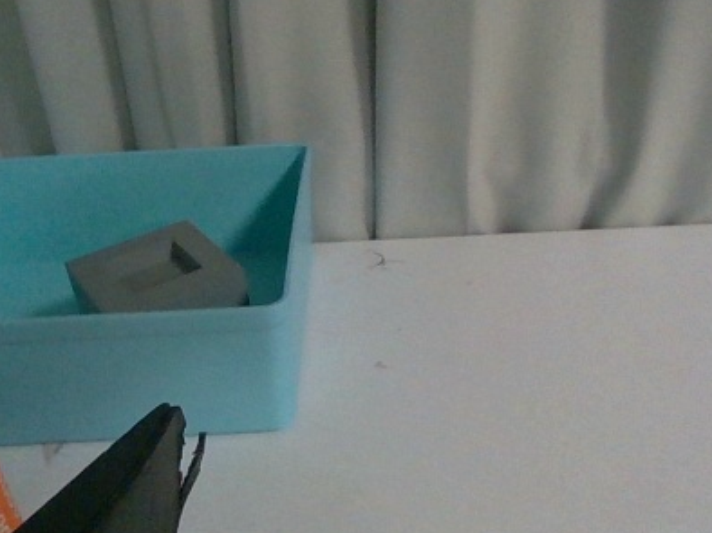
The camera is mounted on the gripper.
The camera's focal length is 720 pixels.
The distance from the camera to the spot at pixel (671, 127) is 59 cm.
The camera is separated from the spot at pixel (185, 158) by 59 cm.
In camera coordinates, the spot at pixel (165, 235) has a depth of 51 cm.
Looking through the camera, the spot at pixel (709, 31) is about 54 cm away.
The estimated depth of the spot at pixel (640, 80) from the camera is 57 cm.
